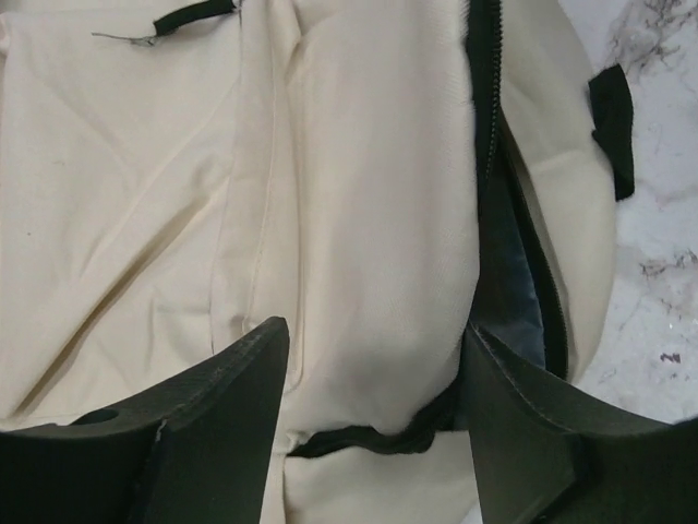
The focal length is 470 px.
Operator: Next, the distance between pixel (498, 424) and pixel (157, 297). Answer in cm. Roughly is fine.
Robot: 22
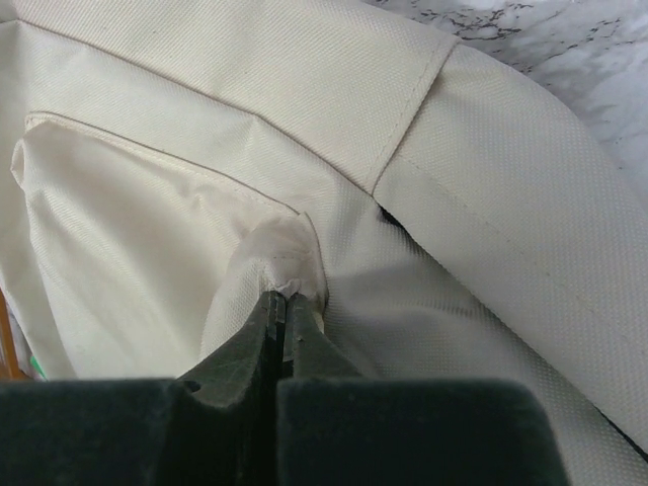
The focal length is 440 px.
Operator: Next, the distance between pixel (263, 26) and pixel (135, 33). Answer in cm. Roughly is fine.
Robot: 6
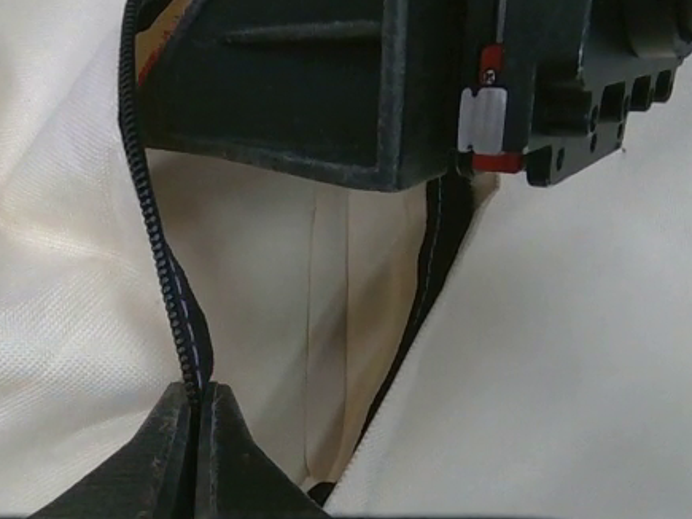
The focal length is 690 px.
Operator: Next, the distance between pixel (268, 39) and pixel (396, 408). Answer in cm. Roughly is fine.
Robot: 13
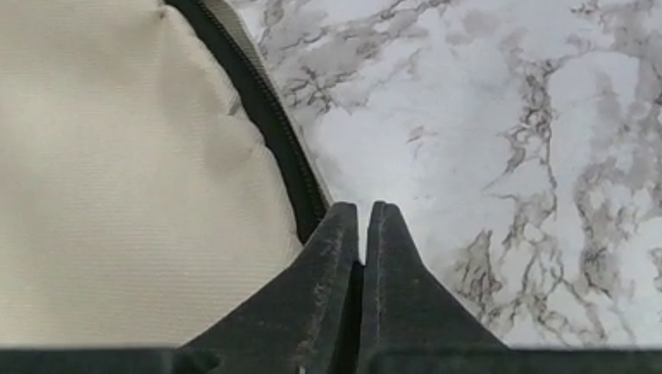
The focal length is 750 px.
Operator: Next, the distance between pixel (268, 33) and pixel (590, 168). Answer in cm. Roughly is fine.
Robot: 19
